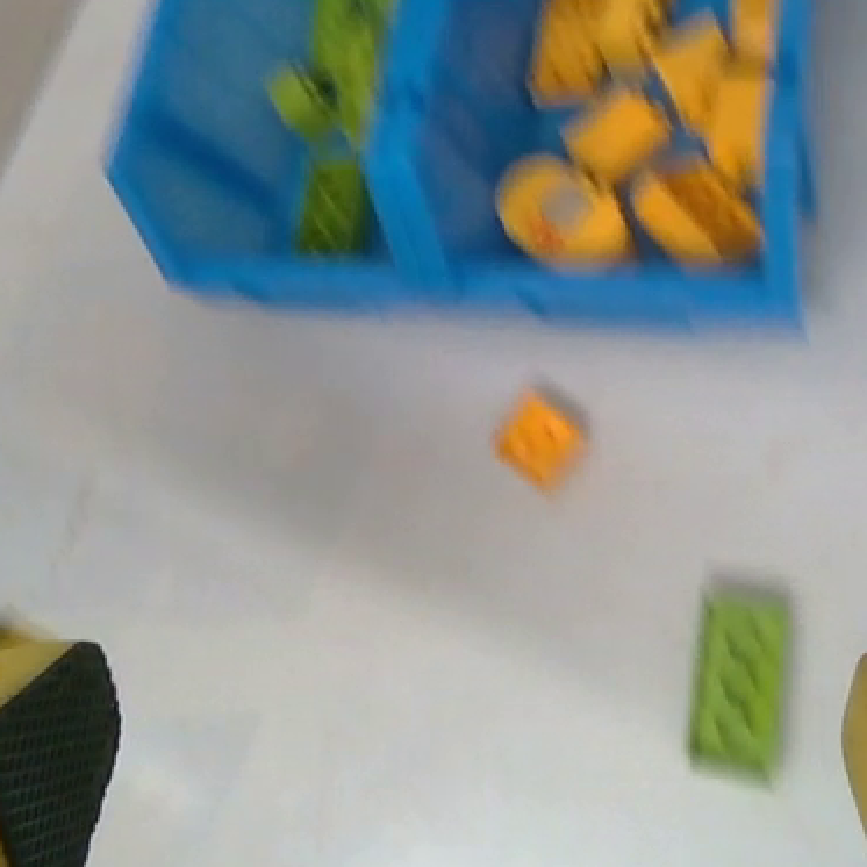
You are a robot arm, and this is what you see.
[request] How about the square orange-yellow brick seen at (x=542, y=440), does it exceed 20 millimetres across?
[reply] yes
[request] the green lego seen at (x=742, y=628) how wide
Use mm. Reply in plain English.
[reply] The green lego seen at (x=742, y=628) is roughly 33 millimetres across.
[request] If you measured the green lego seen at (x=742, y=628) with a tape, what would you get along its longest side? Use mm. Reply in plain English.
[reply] Judging from the image, the green lego seen at (x=742, y=628) is about 65 millimetres long.
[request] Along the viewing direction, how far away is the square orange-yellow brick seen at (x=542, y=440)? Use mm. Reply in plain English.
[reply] As far as I can tell, the square orange-yellow brick seen at (x=542, y=440) is 407 millimetres from the camera.
